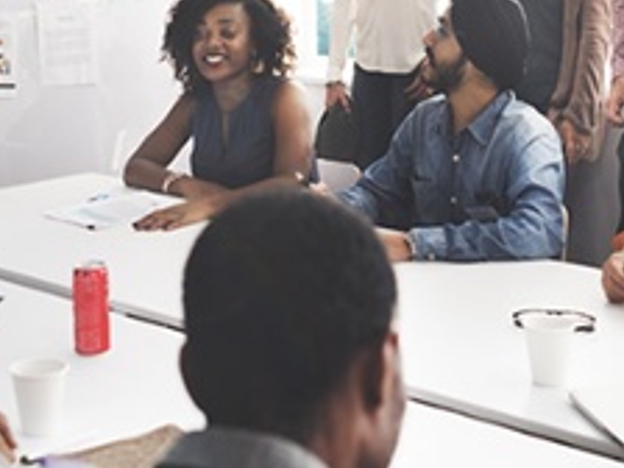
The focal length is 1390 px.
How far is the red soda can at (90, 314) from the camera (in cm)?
243.0
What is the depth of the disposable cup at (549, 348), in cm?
217.0
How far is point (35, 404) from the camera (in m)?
2.03
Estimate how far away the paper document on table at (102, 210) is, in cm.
360.7
